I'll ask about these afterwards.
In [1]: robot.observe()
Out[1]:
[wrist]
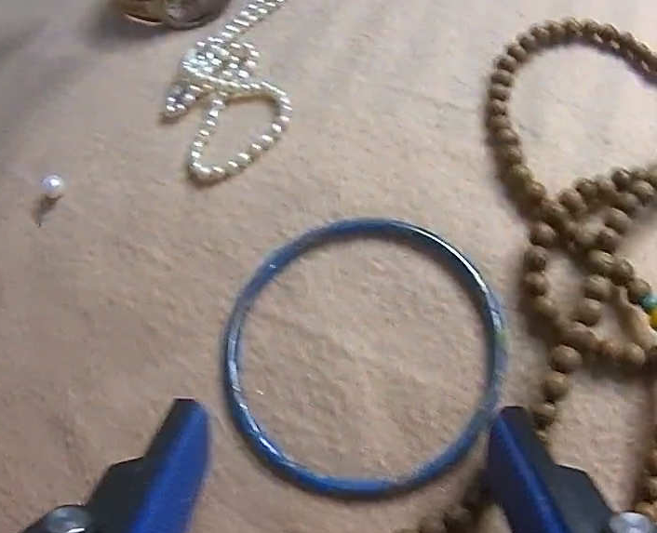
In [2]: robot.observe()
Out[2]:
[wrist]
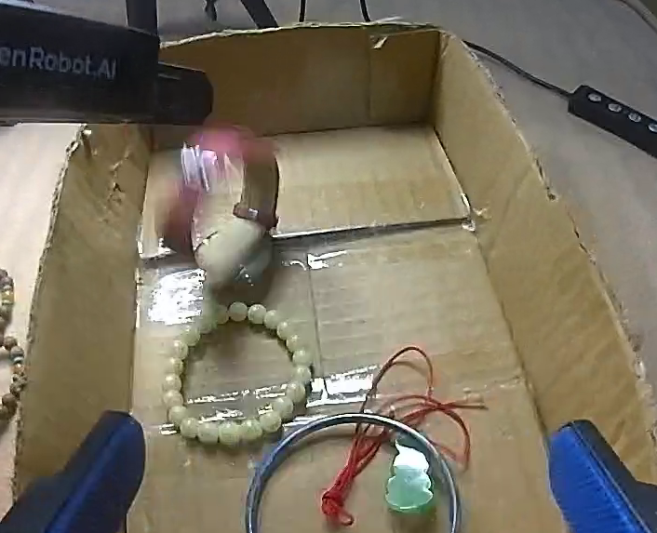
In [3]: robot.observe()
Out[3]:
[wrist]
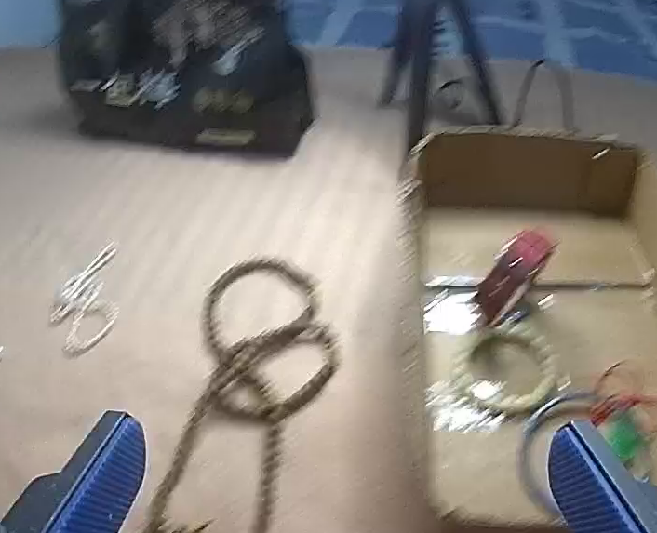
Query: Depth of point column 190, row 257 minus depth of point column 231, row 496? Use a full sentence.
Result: The front-to-back separation from point column 231, row 496 back to point column 190, row 257 is 12.3 cm.
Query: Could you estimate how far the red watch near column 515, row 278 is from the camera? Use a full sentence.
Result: The image puts the red watch near column 515, row 278 at a depth of 28.7 cm.
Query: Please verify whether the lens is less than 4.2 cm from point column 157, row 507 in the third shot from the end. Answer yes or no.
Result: no
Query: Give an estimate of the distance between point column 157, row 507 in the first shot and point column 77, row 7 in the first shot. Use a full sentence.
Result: The Euclidean distance from point column 157, row 507 in the first shot to point column 77, row 7 in the first shot measures 24.9 cm.
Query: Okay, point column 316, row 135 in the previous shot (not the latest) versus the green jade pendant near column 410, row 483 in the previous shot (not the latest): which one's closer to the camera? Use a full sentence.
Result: Between point column 316, row 135 in the previous shot (not the latest) and the green jade pendant near column 410, row 483 in the previous shot (not the latest), the one more in the foreground is the green jade pendant near column 410, row 483 in the previous shot (not the latest).
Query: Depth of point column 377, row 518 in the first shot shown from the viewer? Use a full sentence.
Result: Seen from the camera, point column 377, row 518 in the first shot shown lies at a depth of 12.4 cm.
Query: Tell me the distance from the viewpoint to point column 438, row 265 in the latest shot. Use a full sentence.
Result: Relative to the camera, point column 438, row 265 in the latest shot sits at a depth of 36.6 cm.
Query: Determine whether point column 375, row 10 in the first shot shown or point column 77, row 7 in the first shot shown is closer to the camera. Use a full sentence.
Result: Between point column 375, row 10 in the first shot shown and point column 77, row 7 in the first shot shown, the lens is nearest to point column 375, row 10 in the first shot shown.
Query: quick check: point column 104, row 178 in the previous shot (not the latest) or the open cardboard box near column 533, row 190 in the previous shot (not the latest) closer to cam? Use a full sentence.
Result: Between the open cardboard box near column 533, row 190 in the previous shot (not the latest) and point column 104, row 178 in the previous shot (not the latest), the nearer to the camera turns out to be the open cardboard box near column 533, row 190 in the previous shot (not the latest).
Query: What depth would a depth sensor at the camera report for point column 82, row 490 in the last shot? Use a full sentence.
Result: Measured from the camera, point column 82, row 490 in the last shot is 8.4 cm away.
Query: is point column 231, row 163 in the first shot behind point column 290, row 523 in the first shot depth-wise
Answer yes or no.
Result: yes
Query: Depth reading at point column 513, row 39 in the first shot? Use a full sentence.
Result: Relative to the camera, point column 513, row 39 in the first shot sits at a depth of 17.6 cm.
